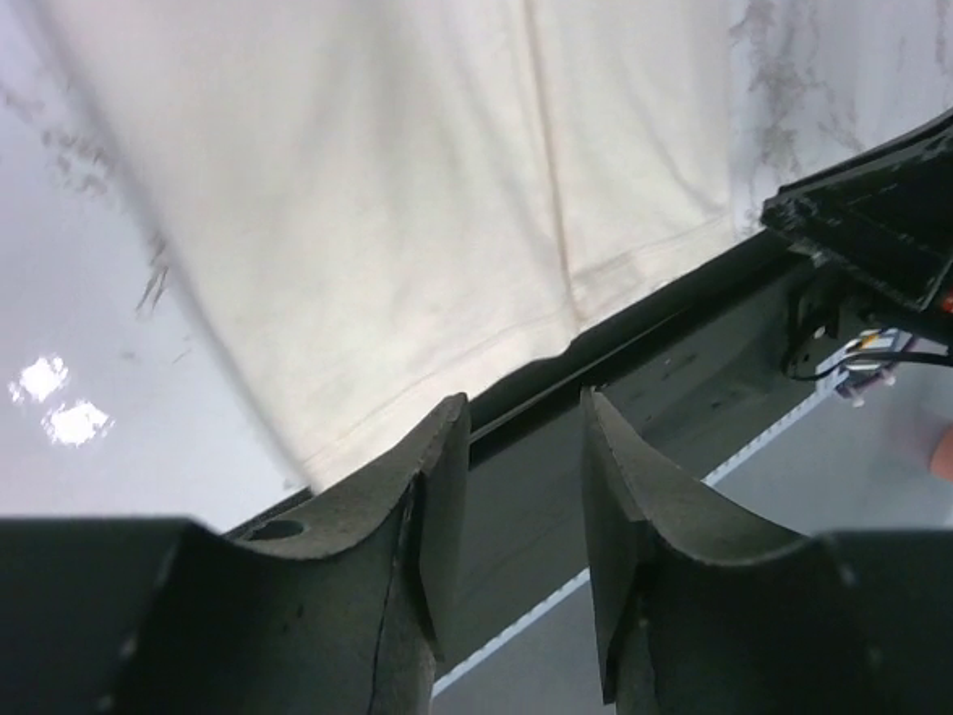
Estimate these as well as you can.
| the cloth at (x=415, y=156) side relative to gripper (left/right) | left |
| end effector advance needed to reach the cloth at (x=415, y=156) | 11.2 cm |
